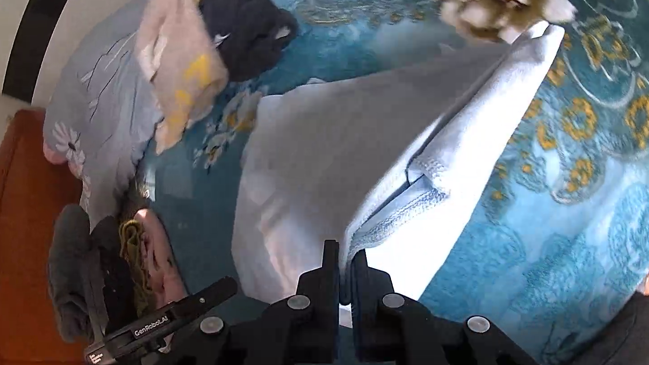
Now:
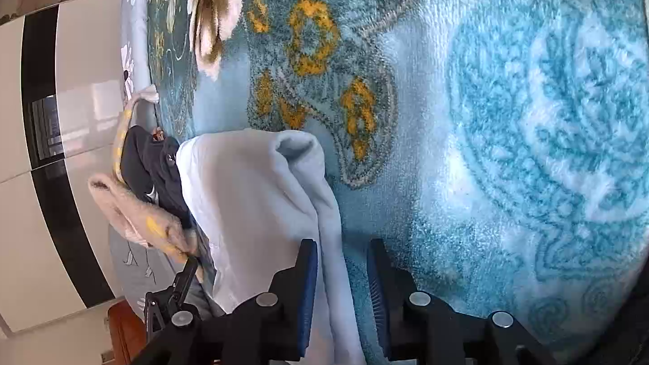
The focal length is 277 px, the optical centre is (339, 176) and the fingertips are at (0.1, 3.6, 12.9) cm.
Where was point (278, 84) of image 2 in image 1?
[545, 115]
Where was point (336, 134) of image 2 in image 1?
[563, 170]
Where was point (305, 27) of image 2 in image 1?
[580, 113]
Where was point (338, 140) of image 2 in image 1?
[563, 174]
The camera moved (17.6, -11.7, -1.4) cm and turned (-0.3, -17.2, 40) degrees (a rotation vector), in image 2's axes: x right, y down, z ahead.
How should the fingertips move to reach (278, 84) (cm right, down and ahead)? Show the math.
Same point in image 1: (545, 115)
Lens distortion: too large to triangulate
Depth ~ 14.5 cm
Right of the camera ~ -3.4 cm
Down from the camera ~ -5.1 cm
From the fingertips = (right, down, depth) - fingertips = (-3.4, -5.1, 14.5) - (0.1, 3.6, 12.9) = (-3.5, -8.7, 1.6) cm
Between the fingers? no
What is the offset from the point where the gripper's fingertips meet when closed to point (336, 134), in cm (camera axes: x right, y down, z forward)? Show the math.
Same point in image 1: (563, 170)
Lens distortion: too large to triangulate
Depth ~ 12.5 cm
Right of the camera = (x - centre x) * depth / focal length = (336 - 339) * 12.5 / 277 = -0.1 cm
Down from the camera = (y - centre y) * depth / focal length = (134 - 176) * 12.5 / 277 = -1.9 cm
From the fingertips = (right, down, depth) - fingertips = (-0.1, -1.9, 12.5) - (0.1, 3.6, 12.9) = (-0.2, -5.5, -0.4) cm
Between the fingers? no
